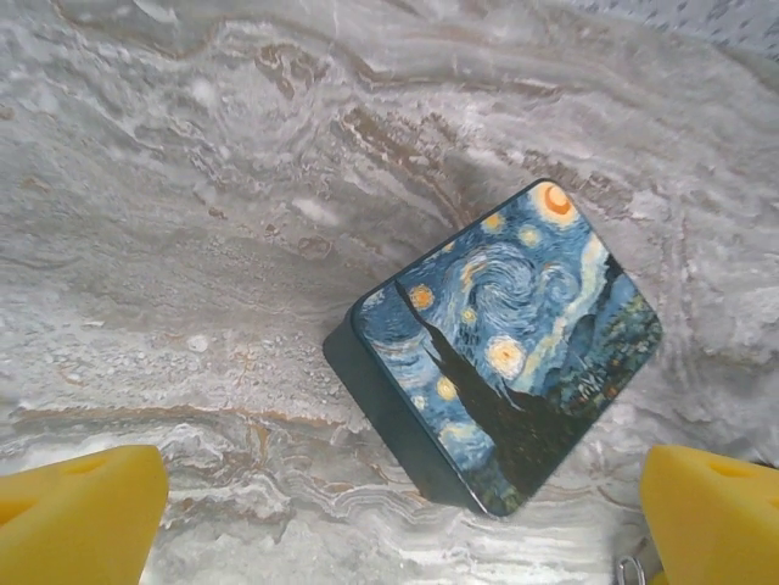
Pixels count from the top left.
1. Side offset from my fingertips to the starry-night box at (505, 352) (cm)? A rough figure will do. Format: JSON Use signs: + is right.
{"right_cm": 6}
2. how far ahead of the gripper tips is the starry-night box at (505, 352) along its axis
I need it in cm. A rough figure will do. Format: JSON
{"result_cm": 15}
